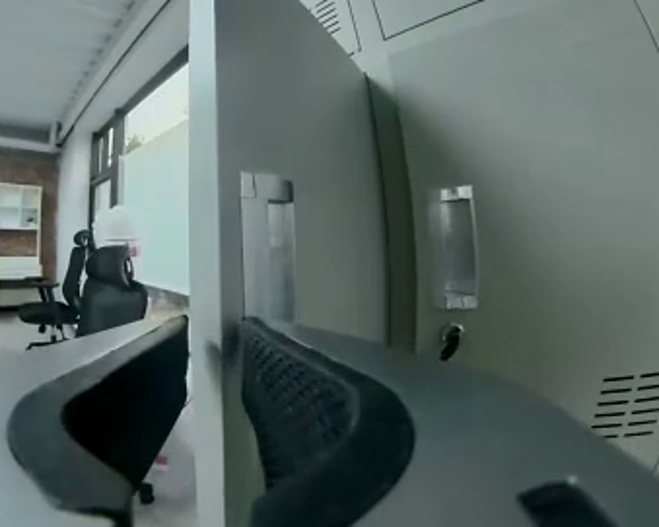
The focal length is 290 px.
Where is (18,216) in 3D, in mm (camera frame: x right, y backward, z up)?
(-4009, -2440, 347)

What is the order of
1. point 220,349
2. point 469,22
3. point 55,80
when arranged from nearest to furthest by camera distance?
point 220,349 < point 469,22 < point 55,80

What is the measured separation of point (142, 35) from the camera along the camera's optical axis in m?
1.349

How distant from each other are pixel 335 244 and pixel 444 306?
15.8 cm

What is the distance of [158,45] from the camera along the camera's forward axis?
145.2cm

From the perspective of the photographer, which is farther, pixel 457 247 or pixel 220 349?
pixel 457 247

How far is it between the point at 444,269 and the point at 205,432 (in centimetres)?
24.2

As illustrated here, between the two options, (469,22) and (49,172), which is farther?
(49,172)

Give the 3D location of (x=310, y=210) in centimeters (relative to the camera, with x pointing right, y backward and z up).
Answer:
(-1.0, -16.0, 2.8)

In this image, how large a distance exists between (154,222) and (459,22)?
2.284 metres

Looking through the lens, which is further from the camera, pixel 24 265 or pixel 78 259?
pixel 24 265

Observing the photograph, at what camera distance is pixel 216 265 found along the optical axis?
111mm

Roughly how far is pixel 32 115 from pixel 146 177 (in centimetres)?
250.3

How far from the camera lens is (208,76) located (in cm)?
9.8

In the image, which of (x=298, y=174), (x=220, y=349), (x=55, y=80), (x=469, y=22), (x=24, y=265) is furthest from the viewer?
(x=24, y=265)

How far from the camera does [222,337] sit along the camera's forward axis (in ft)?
0.383

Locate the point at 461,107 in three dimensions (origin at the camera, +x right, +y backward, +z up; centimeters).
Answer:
(13.6, -26.5, 13.7)

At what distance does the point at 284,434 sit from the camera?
9.4cm

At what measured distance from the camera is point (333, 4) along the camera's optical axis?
30.6 cm

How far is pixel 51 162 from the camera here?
106.94 inches

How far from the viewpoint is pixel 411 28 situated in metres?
0.272

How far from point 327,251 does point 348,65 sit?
18.2 cm

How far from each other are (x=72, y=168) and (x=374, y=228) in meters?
3.977
